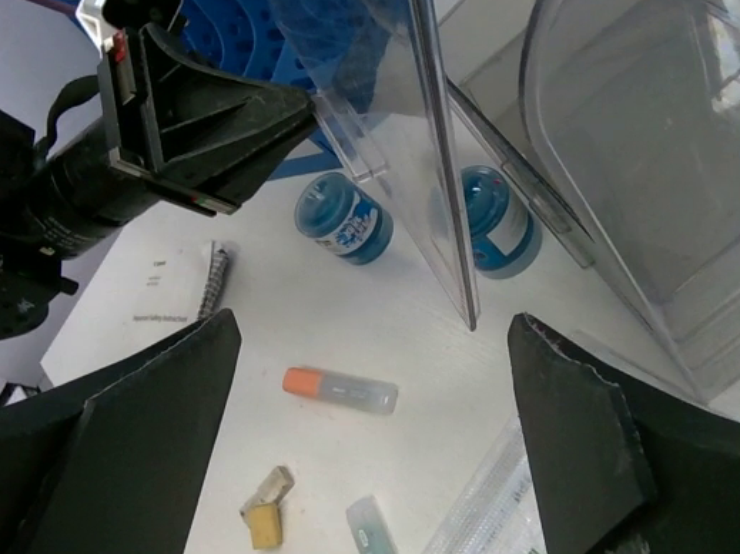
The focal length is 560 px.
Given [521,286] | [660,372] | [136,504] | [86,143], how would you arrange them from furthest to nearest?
[521,286] → [660,372] → [86,143] → [136,504]

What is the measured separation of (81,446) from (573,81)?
0.44m

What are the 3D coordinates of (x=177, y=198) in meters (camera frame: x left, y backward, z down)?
(0.102, -0.300, -0.042)

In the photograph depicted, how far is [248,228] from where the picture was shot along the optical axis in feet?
2.23

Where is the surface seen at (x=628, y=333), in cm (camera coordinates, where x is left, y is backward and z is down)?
(-17.3, -36.6, 3.8)

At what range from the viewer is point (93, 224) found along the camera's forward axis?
335mm

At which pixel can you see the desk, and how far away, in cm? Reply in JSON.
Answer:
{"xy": [298, 314], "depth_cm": 56.8}

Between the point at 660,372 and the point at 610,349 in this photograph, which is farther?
the point at 610,349

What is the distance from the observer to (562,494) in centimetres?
10.1

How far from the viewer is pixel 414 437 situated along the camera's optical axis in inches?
17.07

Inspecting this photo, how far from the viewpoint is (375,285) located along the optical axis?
0.52m

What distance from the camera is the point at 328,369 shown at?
0.52m

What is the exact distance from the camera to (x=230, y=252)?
683 mm

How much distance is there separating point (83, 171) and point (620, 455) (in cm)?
31.1

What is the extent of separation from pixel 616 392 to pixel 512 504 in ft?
1.03

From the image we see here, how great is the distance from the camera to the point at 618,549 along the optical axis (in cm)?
7.7

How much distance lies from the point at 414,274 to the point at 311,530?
0.751 ft

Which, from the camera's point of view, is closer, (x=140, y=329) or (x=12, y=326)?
(x=12, y=326)
